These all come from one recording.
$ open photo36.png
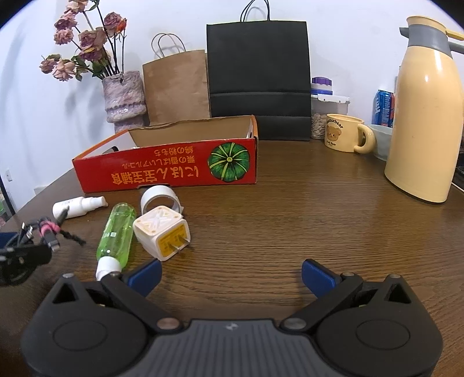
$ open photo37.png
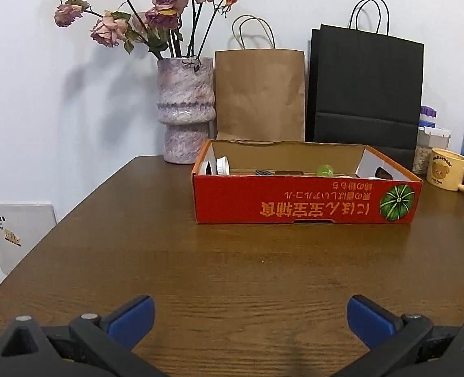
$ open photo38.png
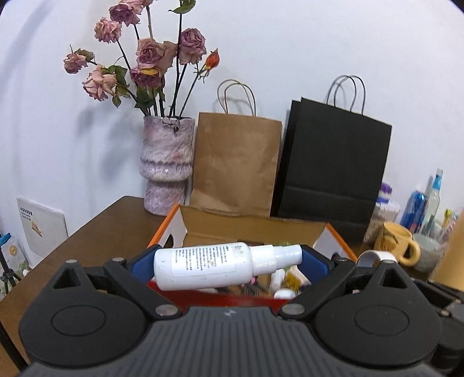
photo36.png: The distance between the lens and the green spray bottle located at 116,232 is 7.6 inches.
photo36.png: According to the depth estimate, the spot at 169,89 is 21.0 inches from the camera.
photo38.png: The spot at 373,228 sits 19.6 inches from the camera.
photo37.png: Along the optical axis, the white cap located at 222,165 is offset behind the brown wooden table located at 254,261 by 10.0 inches.
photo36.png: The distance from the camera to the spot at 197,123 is 19.0 inches.
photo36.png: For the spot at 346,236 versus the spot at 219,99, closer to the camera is the spot at 346,236.
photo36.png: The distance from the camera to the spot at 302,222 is 9.2 inches.
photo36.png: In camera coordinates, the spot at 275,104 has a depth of 19.0 inches.
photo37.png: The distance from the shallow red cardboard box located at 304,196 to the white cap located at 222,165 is 9.0 inches.
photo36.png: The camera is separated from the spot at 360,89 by 20.1 inches.
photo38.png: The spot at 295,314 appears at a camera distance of 2.2 inches.
